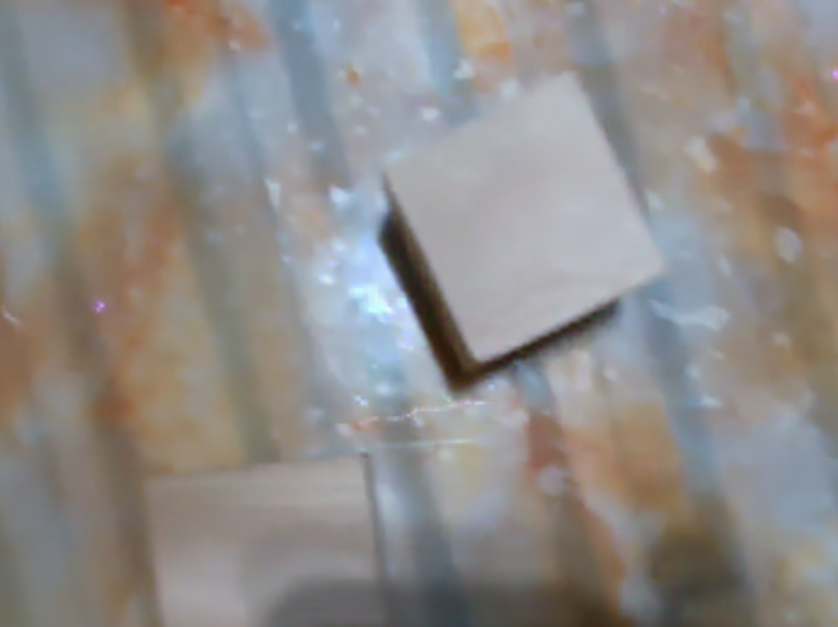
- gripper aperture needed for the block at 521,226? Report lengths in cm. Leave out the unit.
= 5.9
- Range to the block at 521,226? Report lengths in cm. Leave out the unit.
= 29.1
